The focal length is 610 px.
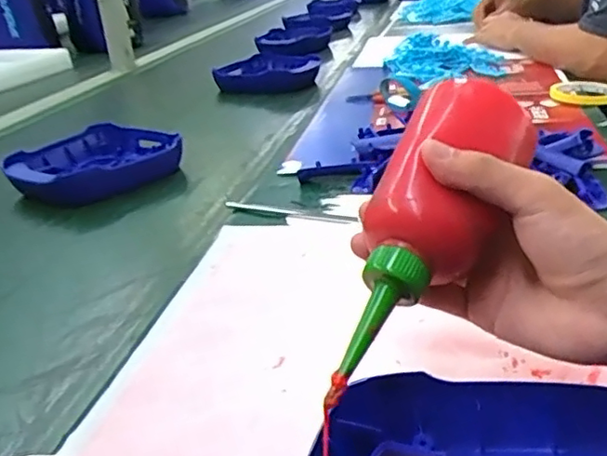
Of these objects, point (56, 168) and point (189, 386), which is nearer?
point (189, 386)

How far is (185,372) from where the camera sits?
0.383m

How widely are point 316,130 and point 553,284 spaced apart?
0.592m

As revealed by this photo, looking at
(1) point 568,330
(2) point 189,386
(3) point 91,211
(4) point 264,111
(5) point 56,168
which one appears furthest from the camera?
(4) point 264,111

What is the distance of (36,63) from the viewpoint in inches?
56.18

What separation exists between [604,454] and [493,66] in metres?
0.898

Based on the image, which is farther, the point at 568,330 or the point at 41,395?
the point at 41,395

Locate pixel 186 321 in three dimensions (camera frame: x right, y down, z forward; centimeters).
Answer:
(-8.4, 6.7, 44.0)

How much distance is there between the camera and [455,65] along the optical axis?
1.067m

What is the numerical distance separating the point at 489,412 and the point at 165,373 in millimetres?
198

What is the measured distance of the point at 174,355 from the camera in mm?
402

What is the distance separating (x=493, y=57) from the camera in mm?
1102

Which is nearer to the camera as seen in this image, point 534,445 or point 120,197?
point 534,445

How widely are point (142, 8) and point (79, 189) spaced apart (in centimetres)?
179.8

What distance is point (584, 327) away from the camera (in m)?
0.261

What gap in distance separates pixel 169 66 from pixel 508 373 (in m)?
1.348

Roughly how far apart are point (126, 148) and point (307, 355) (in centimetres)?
54.5

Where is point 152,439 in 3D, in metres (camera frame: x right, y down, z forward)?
(-0.081, 0.114, 0.331)

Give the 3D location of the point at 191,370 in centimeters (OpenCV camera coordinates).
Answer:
(-7.0, 9.0, 38.5)

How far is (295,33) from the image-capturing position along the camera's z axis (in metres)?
1.472

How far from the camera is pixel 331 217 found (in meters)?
0.582

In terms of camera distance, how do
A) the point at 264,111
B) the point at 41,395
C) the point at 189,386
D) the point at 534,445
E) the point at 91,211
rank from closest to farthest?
the point at 534,445
the point at 189,386
the point at 41,395
the point at 91,211
the point at 264,111

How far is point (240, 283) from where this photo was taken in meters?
0.484
